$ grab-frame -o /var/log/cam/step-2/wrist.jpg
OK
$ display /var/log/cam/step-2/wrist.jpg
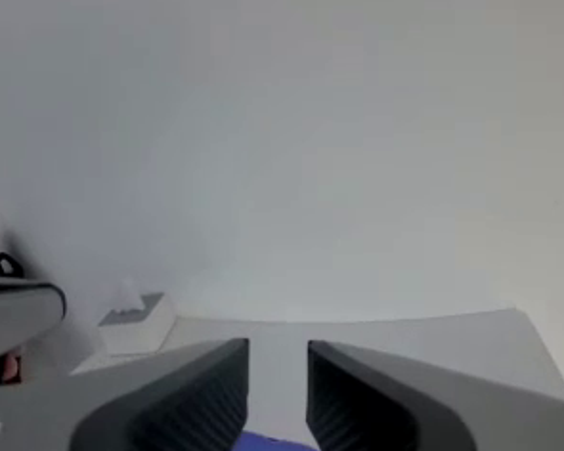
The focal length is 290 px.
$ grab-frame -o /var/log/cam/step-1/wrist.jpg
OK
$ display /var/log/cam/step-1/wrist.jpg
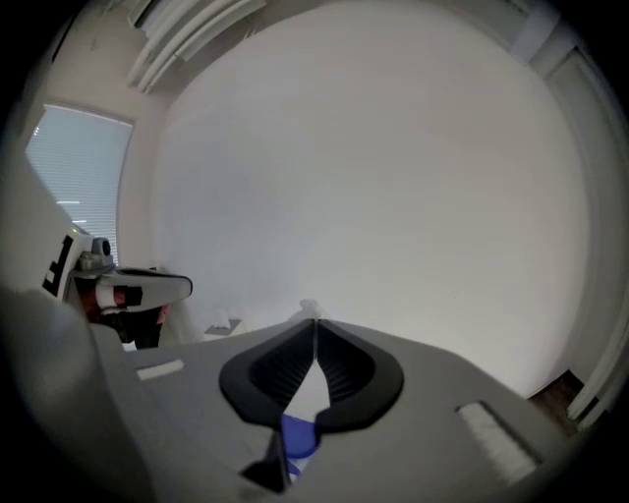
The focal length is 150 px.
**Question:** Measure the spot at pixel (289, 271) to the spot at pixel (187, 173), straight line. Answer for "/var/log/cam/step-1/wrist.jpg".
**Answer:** 0.741 m

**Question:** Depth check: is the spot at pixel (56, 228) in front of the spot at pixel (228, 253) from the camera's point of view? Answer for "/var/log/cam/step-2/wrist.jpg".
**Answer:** nope

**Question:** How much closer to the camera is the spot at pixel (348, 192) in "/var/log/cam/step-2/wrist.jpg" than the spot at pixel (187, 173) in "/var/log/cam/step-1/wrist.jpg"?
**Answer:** 0.150 m

